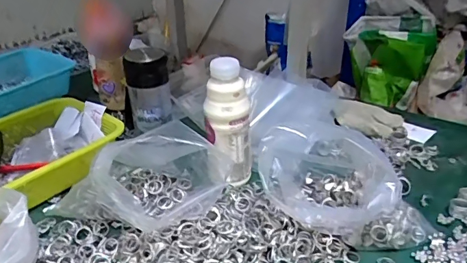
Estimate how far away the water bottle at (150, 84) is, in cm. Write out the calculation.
Edge pixels: (143, 47), (153, 128)
Actual size ~ 13.2 cm
Apparent size = sqrt((153 - 143)**2 + (128 - 47)**2) = 82 px
Focal length ~ 430 px
Distance = focal length * actual size / apparent size = 430 * 13.2 / 82 = 69.2 cm
